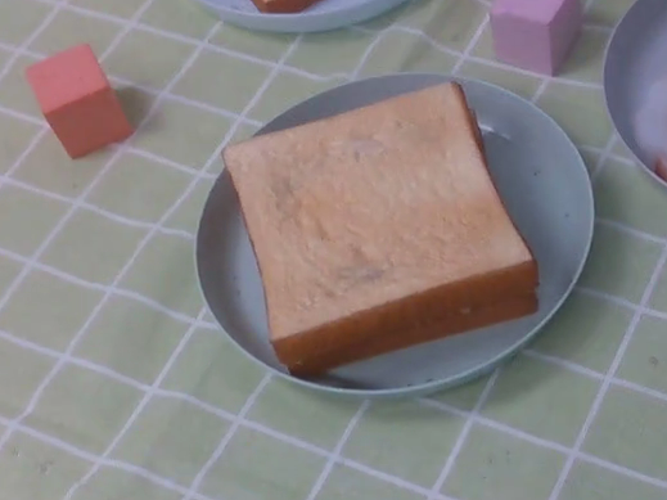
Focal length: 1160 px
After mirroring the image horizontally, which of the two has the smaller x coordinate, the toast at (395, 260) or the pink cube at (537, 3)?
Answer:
the pink cube
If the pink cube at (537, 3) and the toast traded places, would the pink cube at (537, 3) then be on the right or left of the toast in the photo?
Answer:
left
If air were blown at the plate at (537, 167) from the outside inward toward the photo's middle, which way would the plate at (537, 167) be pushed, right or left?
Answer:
left
